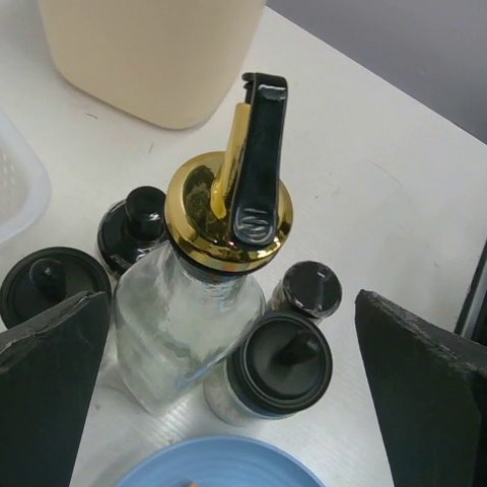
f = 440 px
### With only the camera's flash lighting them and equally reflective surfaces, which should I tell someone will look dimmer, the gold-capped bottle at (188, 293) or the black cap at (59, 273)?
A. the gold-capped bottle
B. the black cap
B

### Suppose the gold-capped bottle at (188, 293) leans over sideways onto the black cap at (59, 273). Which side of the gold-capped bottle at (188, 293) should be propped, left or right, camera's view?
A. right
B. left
B

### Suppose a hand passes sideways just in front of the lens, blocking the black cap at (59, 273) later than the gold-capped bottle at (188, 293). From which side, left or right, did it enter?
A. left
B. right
B

